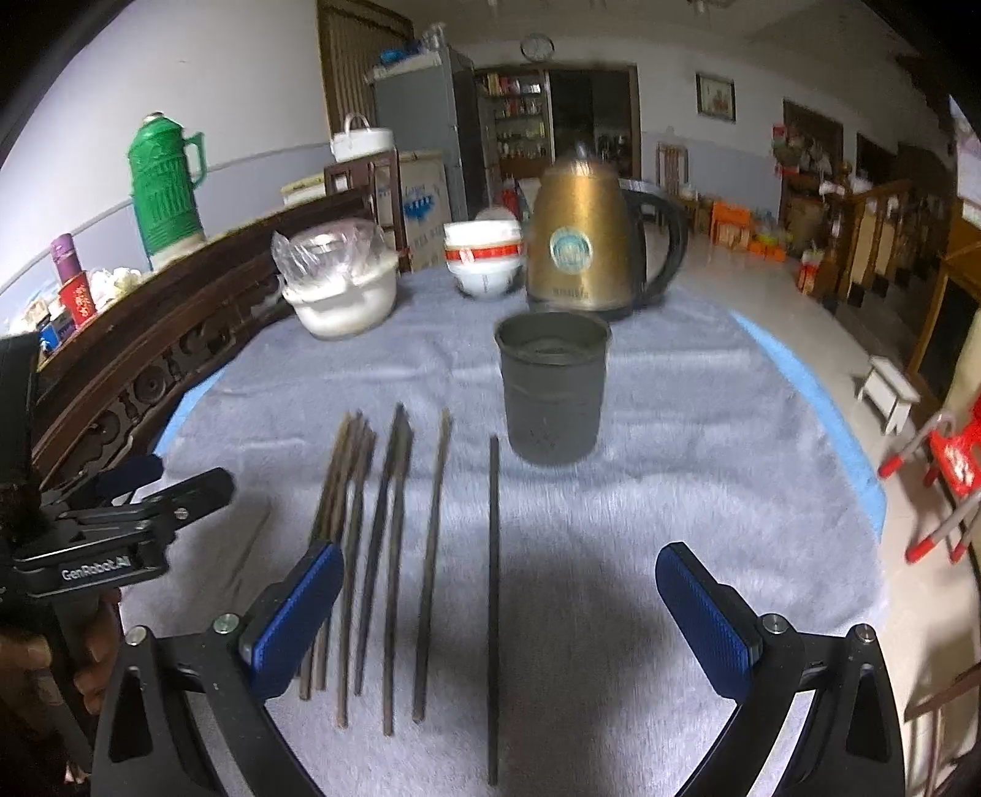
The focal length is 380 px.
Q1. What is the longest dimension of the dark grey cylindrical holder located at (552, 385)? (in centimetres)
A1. 12.0 cm

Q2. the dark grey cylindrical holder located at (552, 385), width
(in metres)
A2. 0.071 m

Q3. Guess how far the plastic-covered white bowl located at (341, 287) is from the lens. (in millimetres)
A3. 431 mm

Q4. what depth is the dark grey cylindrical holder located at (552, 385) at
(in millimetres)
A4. 237 mm

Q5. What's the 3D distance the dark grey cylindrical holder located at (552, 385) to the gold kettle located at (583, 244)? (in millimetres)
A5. 254 mm

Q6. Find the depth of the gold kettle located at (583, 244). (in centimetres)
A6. 39.3 cm

